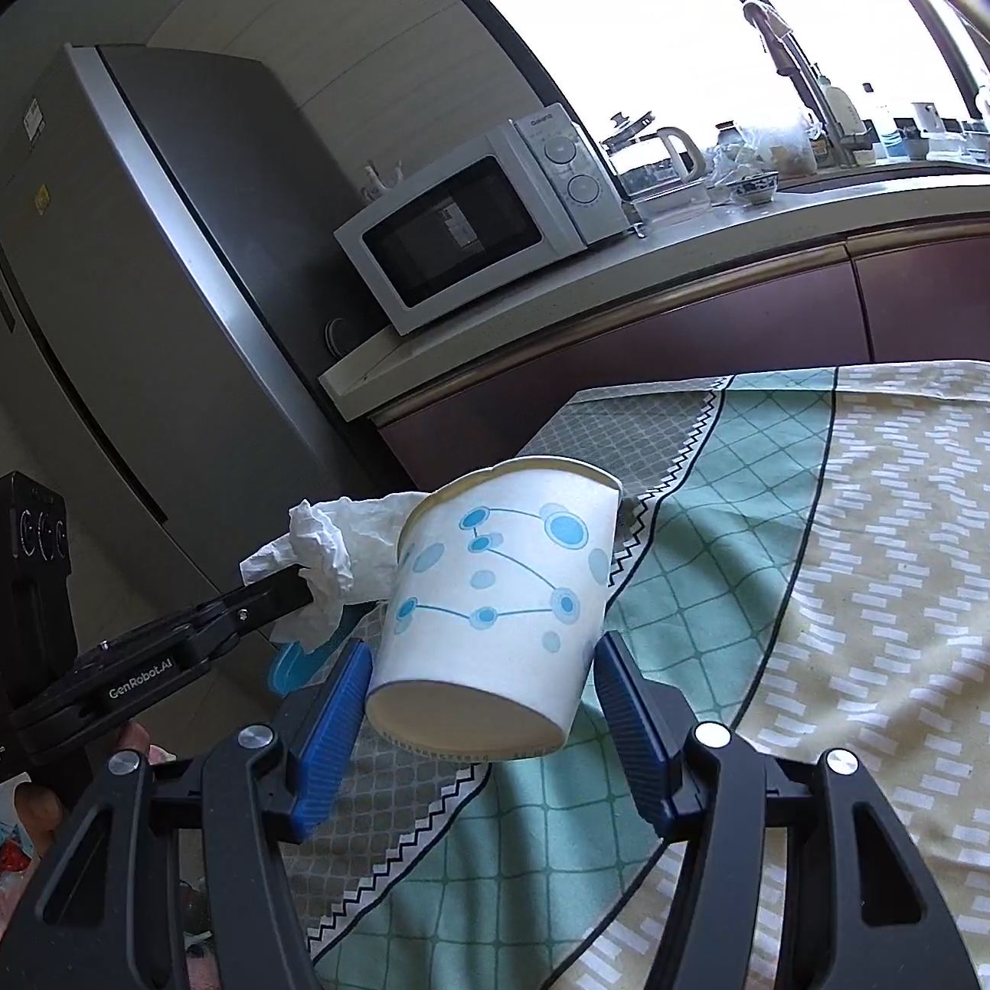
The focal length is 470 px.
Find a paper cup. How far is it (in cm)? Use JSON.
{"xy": [501, 606], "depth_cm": 10.9}
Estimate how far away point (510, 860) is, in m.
0.142
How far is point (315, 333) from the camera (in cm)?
68.7
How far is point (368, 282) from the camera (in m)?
0.734
